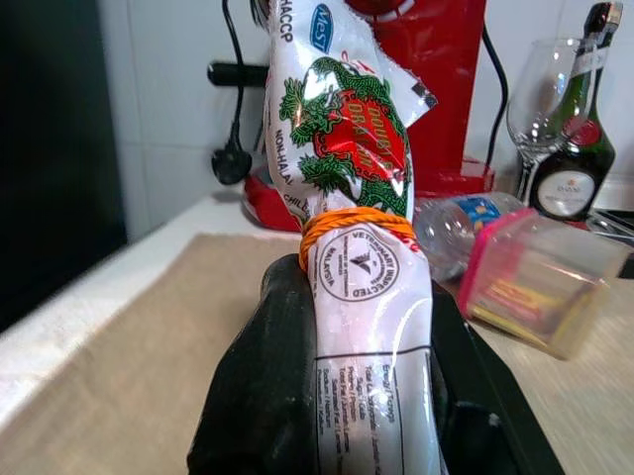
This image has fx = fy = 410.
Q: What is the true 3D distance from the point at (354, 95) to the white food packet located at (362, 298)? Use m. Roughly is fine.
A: 0.05
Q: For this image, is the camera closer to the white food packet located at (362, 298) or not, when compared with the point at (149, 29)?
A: yes
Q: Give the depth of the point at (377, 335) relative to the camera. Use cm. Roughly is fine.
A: 6
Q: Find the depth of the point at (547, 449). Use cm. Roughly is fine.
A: 5
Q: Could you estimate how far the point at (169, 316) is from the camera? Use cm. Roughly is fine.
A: 24
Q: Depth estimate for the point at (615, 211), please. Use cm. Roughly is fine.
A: 52
